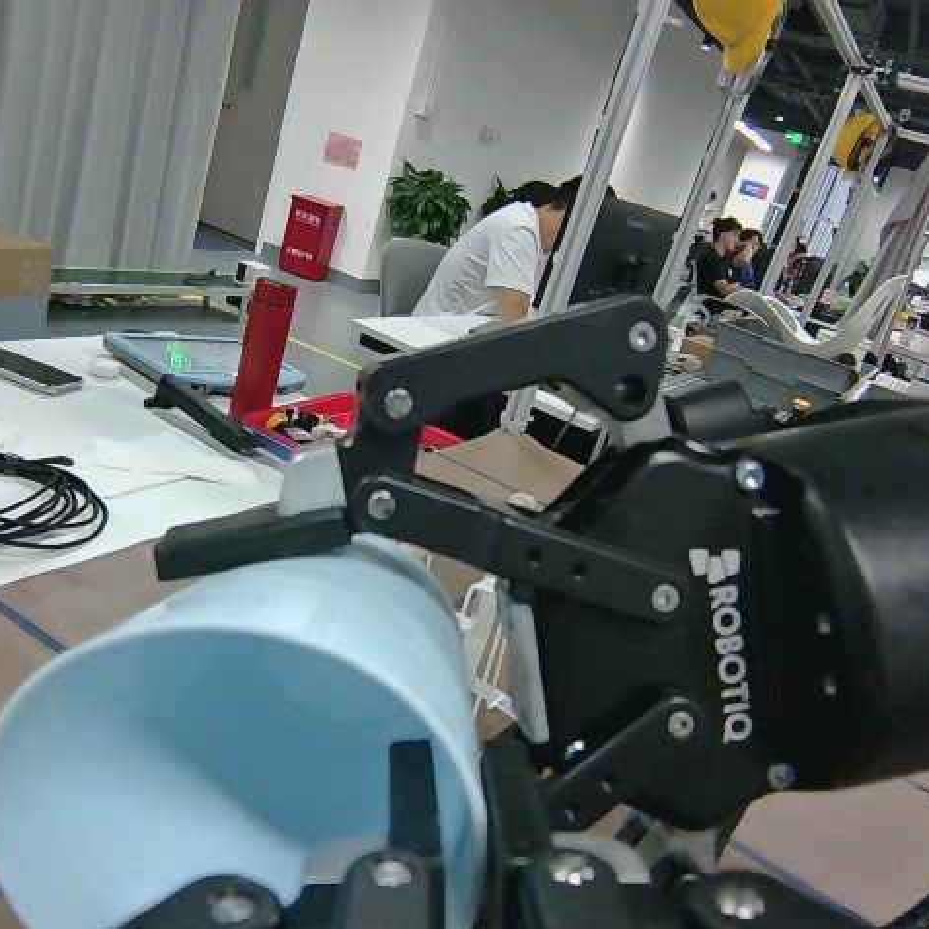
[INFO] depth reading for the light blue IKEA cup: 20 cm
[INFO] the light blue IKEA cup left or right of hand: left
